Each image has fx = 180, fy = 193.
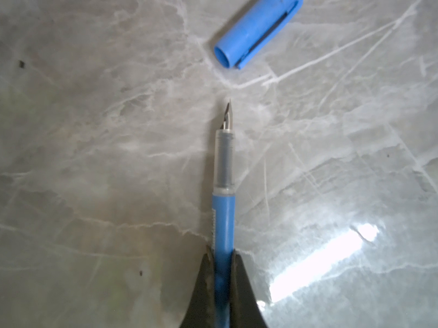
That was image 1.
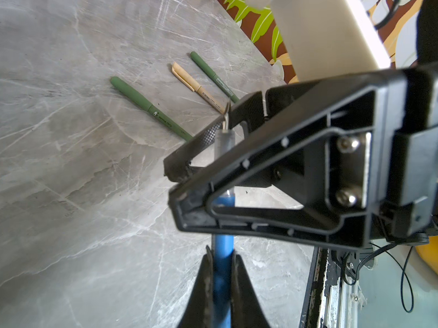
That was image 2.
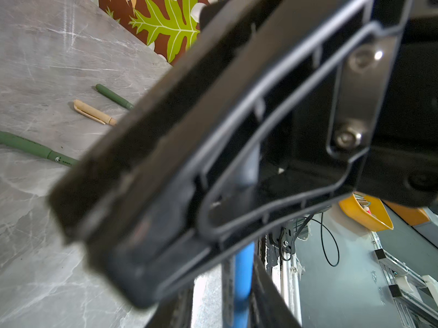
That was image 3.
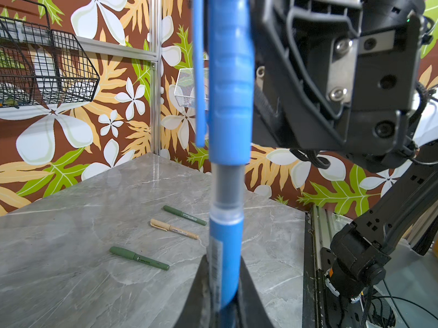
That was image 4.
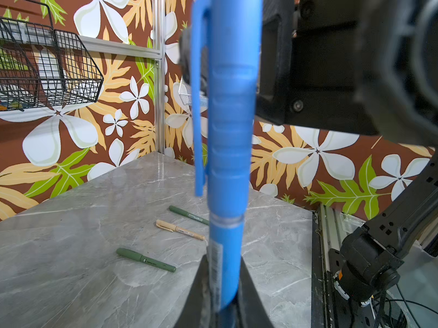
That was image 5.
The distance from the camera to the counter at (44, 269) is 367 millimeters.
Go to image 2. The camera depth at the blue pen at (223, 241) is 89 millimeters.
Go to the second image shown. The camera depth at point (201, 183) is 68 millimeters.
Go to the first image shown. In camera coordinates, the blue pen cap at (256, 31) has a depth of 92 millimeters.
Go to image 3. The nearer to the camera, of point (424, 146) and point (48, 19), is point (424, 146).
